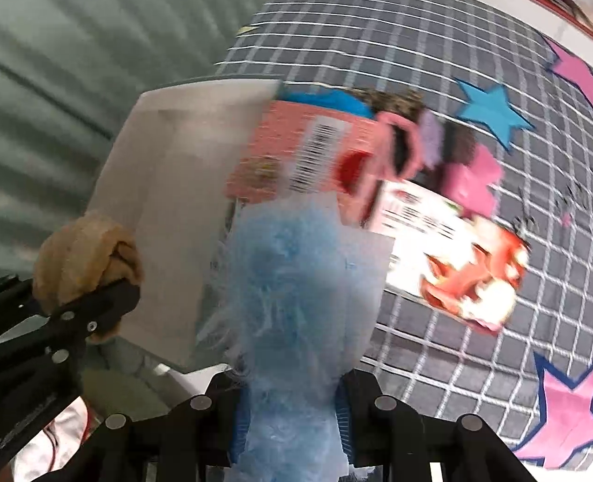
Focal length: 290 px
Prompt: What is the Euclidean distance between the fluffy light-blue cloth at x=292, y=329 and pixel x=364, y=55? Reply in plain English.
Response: Best guess: 16.6 inches.

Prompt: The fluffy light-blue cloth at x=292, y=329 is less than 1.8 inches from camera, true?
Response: No.

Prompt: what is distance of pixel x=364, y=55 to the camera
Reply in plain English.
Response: The camera is 14.0 inches from pixel x=364, y=55.

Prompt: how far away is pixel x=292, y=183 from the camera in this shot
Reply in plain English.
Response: Somewhere near 6.4 inches.

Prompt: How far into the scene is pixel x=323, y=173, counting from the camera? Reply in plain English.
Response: I'd say 6.3 inches.

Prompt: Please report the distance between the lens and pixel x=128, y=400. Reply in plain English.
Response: Around 26.2 inches.

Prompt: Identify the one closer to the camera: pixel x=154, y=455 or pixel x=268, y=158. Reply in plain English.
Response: Looks like pixel x=154, y=455.

